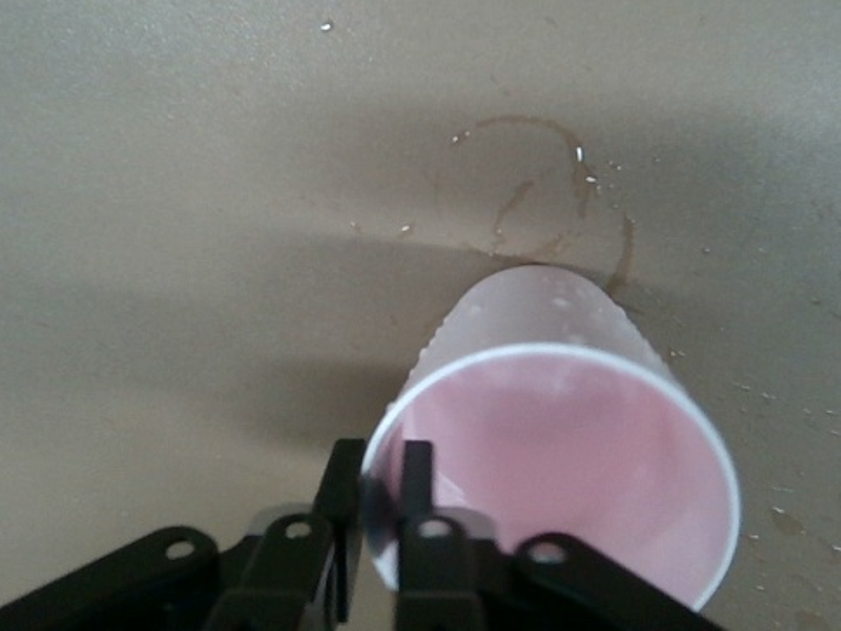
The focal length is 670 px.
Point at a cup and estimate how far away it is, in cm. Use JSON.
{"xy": [554, 416], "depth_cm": 21.6}
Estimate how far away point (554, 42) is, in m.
0.196
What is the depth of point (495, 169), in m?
0.205
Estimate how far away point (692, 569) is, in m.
0.147
